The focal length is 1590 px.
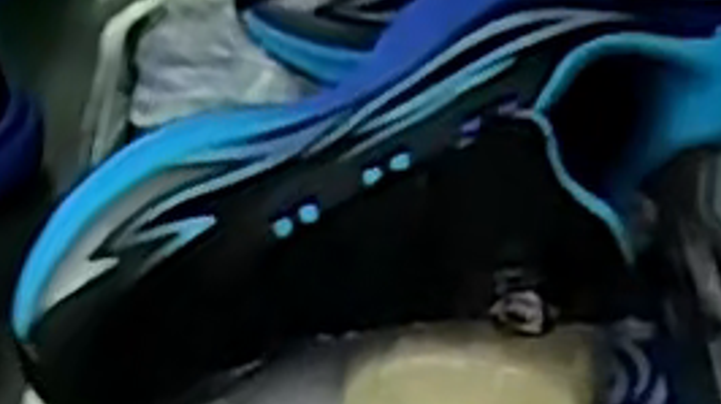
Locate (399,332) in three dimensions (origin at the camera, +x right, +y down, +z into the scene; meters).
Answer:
(0.014, 0.048, 0.588)

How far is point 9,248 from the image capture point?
2.936ft

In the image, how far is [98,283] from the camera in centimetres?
56.6

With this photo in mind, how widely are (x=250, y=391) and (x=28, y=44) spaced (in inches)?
24.19

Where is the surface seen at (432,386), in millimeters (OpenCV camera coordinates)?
(27, 70, 606)

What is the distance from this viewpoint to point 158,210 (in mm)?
574

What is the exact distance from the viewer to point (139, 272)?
57.1 cm

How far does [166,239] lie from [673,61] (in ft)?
0.665

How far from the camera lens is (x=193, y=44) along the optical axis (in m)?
0.797

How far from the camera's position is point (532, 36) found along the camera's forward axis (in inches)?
24.77

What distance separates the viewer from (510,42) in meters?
0.618

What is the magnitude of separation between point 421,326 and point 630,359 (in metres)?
0.103

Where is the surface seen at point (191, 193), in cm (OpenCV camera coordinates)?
(-6.2, -0.3, 57.8)

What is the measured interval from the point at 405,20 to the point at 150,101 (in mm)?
141

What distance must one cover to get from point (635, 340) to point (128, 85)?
1.045 feet

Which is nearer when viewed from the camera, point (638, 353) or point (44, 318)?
point (44, 318)

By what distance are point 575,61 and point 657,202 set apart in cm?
8.7

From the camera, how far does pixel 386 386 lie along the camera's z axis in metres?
0.609

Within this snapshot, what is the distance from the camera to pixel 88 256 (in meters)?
0.564
